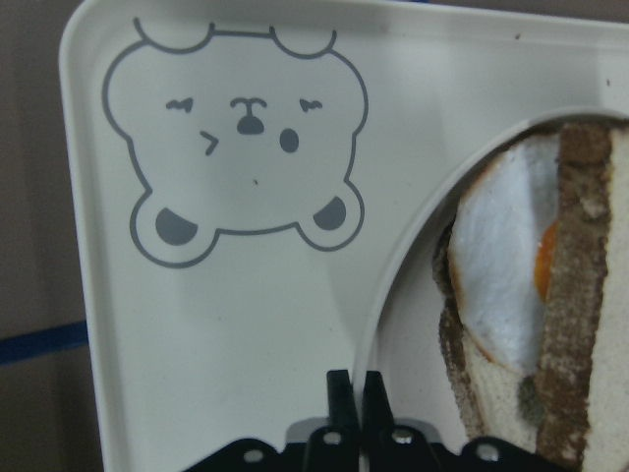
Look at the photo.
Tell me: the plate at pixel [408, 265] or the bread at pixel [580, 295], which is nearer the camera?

bread

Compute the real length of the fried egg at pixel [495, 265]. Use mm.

80

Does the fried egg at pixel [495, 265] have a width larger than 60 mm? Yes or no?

no

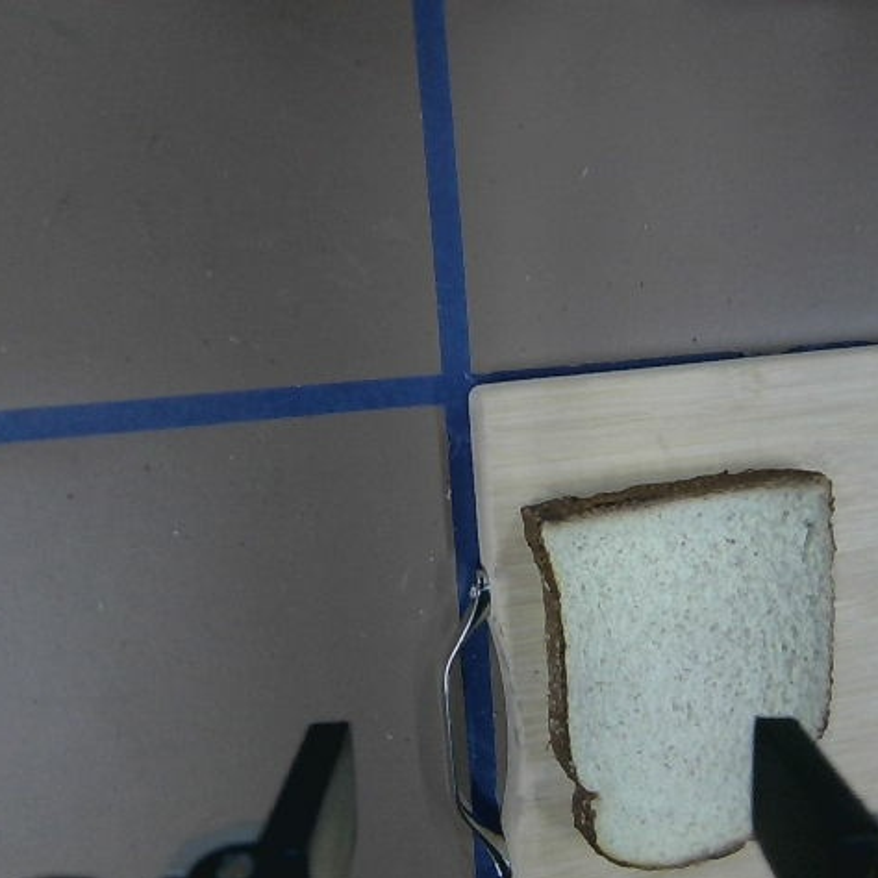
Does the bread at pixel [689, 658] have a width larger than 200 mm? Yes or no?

no

